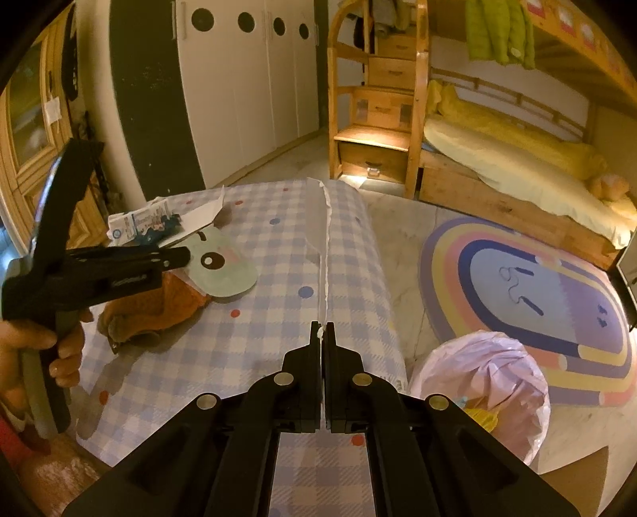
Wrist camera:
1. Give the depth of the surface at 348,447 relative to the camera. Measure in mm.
About 134 mm
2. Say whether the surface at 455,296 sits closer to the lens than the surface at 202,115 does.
Yes
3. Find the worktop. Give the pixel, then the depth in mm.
278,286, 240 mm
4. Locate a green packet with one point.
Not in frame
